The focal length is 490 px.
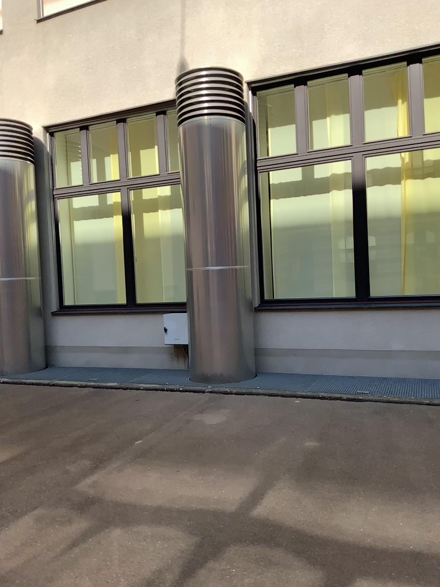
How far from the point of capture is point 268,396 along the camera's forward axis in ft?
16.1

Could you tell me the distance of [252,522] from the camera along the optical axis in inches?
101

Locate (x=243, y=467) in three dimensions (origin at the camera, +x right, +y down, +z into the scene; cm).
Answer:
(15, 118, 327)

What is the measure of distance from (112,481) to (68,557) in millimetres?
812

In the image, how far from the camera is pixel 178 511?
274 centimetres

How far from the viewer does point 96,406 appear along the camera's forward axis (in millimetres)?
4902

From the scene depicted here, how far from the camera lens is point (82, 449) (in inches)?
148

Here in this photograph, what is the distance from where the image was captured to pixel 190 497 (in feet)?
9.49

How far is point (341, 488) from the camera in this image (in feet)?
9.53

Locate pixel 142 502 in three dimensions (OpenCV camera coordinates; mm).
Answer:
(-464, 1237, 2869)

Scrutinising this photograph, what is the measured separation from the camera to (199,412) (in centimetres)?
452

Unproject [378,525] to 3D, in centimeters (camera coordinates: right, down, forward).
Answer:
(81, 120, 250)

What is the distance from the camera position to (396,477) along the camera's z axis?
302 cm

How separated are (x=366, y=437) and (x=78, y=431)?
7.80 feet
